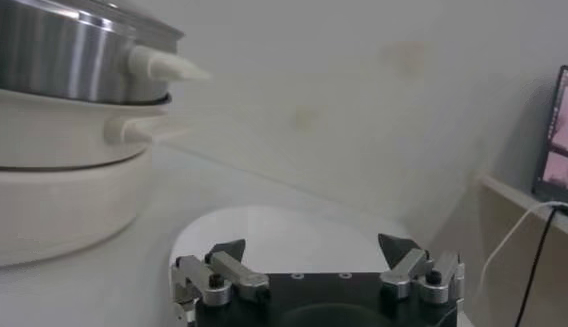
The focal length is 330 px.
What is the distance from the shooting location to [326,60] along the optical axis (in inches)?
25.63

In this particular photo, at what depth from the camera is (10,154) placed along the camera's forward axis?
240 millimetres

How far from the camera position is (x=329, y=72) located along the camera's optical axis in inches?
25.79

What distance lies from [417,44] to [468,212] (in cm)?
38.0

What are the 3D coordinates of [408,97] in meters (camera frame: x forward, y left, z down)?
(0.661, -0.254, -0.134)

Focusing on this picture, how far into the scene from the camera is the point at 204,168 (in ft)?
2.065

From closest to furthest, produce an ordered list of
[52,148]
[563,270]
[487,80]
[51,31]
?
[51,31] → [52,148] → [563,270] → [487,80]

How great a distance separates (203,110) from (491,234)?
0.676 m

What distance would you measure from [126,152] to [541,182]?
2.246 ft

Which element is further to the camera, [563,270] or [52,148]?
[563,270]

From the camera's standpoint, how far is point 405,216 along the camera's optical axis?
2.339 feet

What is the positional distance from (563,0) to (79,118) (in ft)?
2.730

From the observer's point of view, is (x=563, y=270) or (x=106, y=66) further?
(x=563, y=270)

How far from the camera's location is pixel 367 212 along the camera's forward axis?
2.294 feet

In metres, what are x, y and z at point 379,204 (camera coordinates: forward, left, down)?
(0.707, -0.208, 0.089)

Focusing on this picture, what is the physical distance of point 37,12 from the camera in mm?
219

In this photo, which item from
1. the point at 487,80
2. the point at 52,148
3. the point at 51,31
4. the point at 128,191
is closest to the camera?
the point at 51,31

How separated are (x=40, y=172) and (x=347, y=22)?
1.847 feet

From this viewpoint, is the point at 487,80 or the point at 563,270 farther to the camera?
the point at 487,80

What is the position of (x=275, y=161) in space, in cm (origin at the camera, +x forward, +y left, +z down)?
(69.1, 1.7, -0.4)

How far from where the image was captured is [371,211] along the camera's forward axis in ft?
2.316

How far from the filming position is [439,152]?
2.239 ft

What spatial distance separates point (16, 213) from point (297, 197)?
0.449 meters
